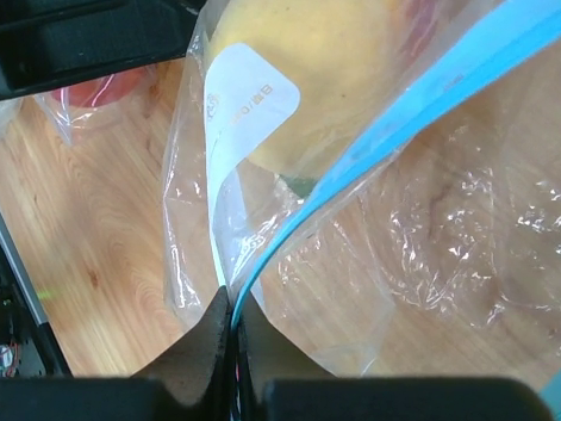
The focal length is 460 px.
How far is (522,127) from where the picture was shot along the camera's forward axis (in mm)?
171

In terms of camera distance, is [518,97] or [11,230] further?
[11,230]

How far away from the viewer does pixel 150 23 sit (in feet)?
0.572

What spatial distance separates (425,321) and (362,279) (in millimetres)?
33

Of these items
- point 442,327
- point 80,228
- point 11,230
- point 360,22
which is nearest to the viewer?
point 360,22

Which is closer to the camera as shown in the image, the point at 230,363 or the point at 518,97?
the point at 230,363

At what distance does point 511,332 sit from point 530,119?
0.077 metres

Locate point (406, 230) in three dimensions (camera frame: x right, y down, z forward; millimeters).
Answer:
(53, 9, 201)

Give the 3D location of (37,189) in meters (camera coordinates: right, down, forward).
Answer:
(-0.245, -0.022, 0.445)

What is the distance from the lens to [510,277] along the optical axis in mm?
176

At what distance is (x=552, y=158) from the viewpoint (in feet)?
0.546

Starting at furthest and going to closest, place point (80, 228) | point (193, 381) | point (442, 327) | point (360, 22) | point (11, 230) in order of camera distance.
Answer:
1. point (11, 230)
2. point (80, 228)
3. point (442, 327)
4. point (360, 22)
5. point (193, 381)

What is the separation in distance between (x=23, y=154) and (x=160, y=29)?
36.4cm

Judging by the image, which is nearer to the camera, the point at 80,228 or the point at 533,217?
the point at 533,217

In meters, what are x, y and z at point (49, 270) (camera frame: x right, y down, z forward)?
(-0.234, 0.060, 0.444)

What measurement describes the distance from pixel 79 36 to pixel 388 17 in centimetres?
11.5

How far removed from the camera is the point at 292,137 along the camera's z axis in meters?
0.166

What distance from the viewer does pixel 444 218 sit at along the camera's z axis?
0.190m

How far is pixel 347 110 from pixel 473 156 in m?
0.052

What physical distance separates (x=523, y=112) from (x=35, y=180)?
1.422 feet

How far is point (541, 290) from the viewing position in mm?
170

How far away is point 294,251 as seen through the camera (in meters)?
0.242

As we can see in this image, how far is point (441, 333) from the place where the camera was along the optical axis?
0.194 m
